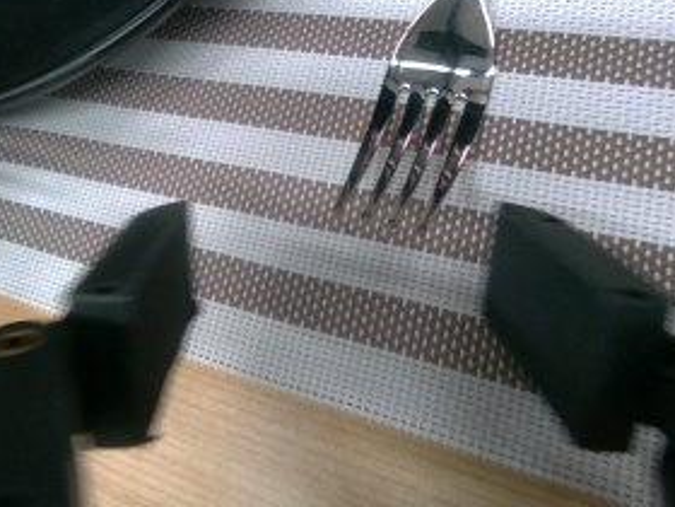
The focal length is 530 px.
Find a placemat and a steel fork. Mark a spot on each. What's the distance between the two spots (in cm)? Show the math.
Placemat: at (642, 129), depth ≈ 10.9 cm
Steel fork: at (439, 73), depth ≈ 12.3 cm
Offset across the image ≈ 4.2 cm
Depth offset = 12.3 - 10.9 = 1.4 cm
Total distance = √(offset across the image² + depth offset²) = √(4.2² + 1.4²) = 4.4 cm
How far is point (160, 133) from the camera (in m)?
0.143
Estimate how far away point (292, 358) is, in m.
0.117
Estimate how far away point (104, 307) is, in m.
0.069
